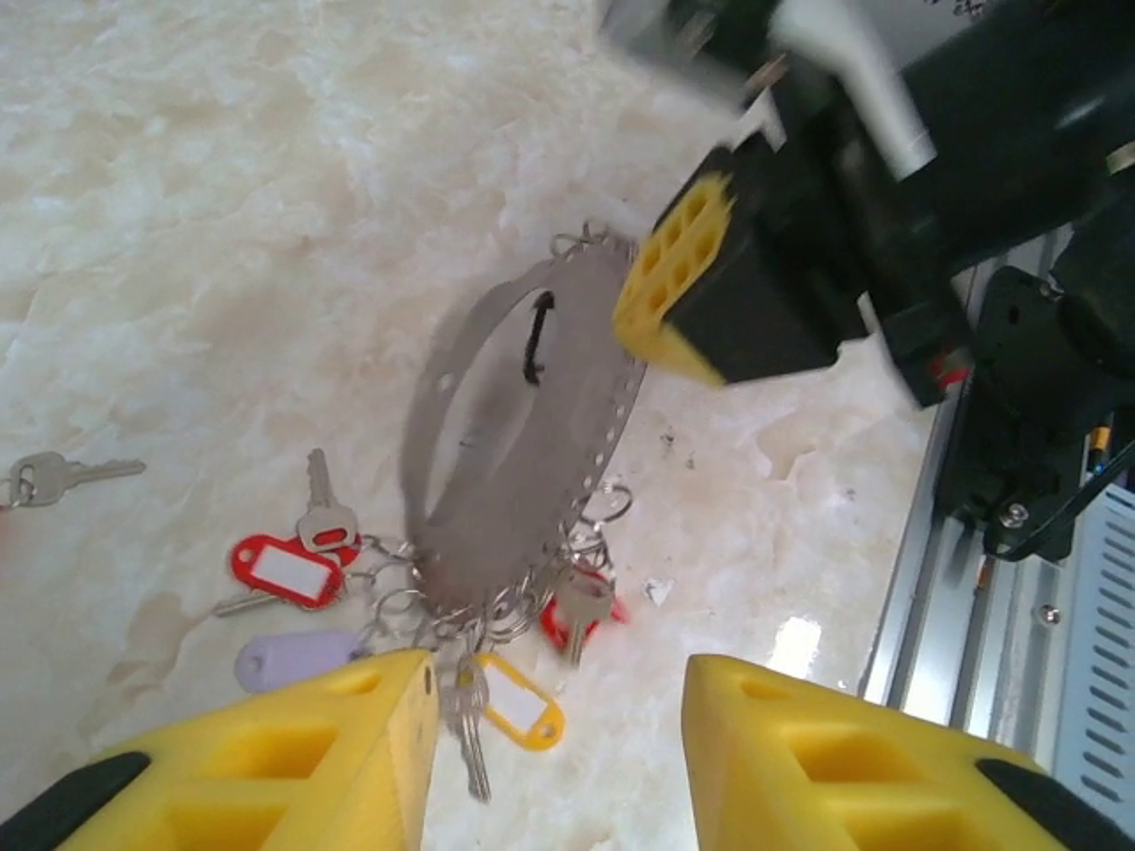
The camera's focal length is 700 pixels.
[INFO] dist the yellow tag at (522,710) to the red-tagged key at (273,566) (cm): 12.4
[INFO] the red-tagged key at (273,566) width, estimated (cm): 2.4
[INFO] the red-tagged key at (273,566) max extent (cm): 4.9
